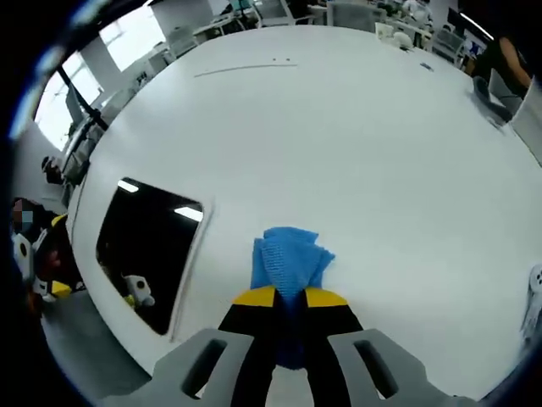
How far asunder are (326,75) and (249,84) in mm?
138

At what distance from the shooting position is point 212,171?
19.0cm

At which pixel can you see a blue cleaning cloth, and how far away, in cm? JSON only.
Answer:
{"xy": [290, 261], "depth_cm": 10.4}

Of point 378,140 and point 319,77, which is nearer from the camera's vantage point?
point 378,140

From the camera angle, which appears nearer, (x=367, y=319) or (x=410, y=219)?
(x=367, y=319)

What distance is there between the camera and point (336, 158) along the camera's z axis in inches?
6.84

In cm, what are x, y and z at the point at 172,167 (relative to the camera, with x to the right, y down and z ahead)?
(-15.0, -5.5, 20.6)

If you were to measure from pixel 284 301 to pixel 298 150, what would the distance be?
14.8 cm

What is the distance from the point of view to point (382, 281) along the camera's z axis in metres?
0.124

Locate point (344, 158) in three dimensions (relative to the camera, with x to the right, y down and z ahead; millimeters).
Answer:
(65, -52, 173)

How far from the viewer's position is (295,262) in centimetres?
10.4

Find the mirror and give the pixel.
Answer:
(151, 250)

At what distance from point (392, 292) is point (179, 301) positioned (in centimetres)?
19.5

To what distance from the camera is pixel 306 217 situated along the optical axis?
15.5 cm

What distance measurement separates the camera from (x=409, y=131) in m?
0.179

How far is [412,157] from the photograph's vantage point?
0.536ft

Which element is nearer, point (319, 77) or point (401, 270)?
point (401, 270)

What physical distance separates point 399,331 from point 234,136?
277mm

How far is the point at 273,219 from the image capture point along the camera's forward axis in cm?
15.8
